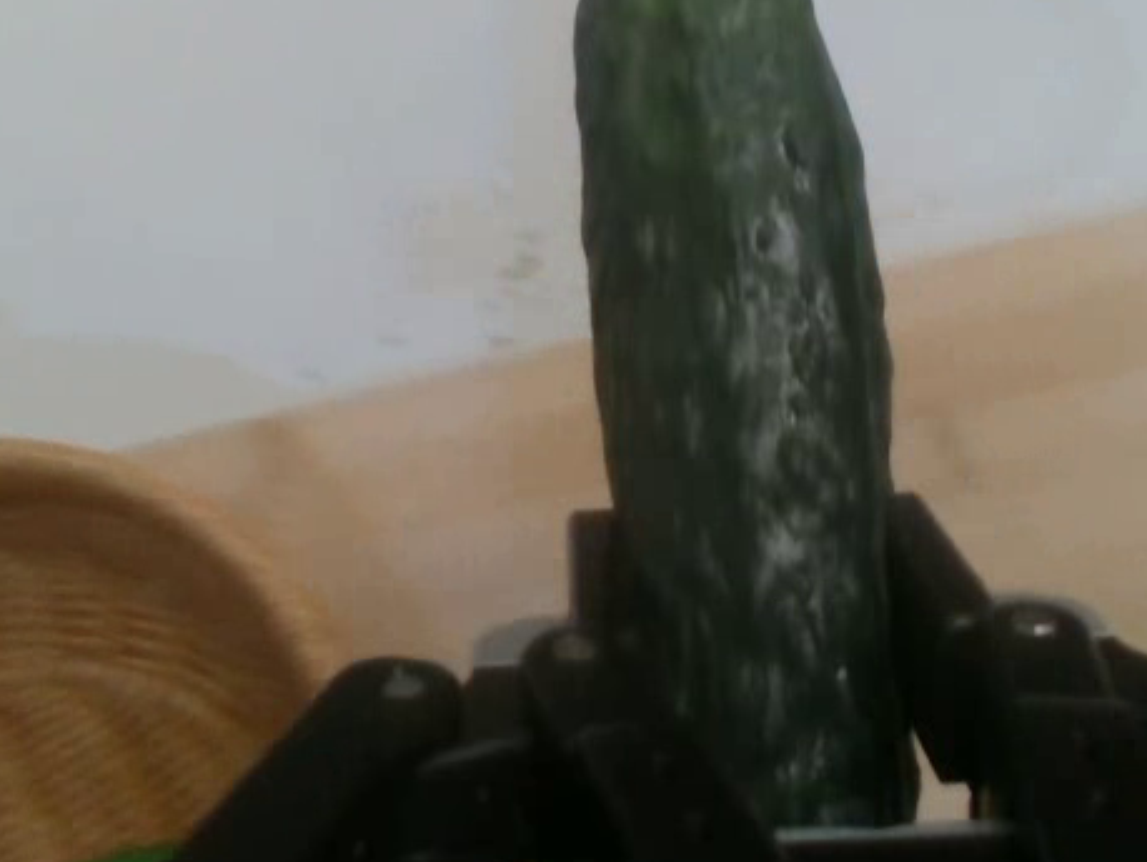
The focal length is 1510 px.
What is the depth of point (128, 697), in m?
0.431
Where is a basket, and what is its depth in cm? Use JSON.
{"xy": [3, 652], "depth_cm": 43.5}
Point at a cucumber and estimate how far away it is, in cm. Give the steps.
Position in the image: (737, 299)
Opposite edges: (594, 351), (881, 325)
Apparent span = sqrt((881 - 594)^2 + (351 - 325)^2) = 288 px
Actual span ≈ 3.2 cm
Depth = focal length * actual span / apparent span = 1510 * 3.2 / 288 = 16.8 cm
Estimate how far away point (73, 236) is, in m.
0.534
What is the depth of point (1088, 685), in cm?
12.6
